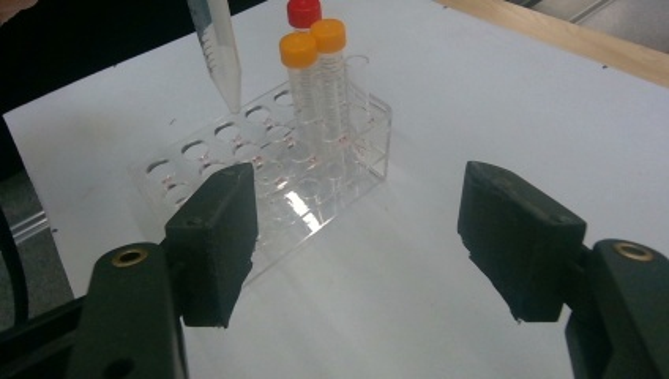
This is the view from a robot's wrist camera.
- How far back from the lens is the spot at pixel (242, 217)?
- about 8.9 cm
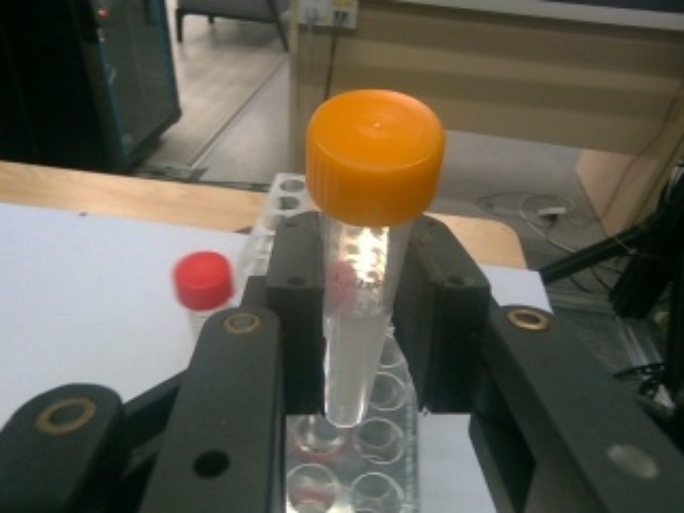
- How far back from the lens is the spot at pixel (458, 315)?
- about 7.8 cm
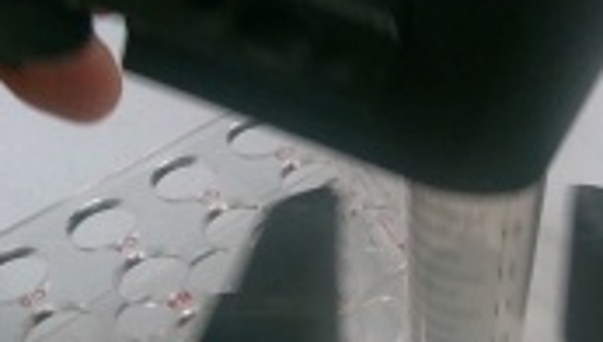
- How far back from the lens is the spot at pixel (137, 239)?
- about 19.1 cm
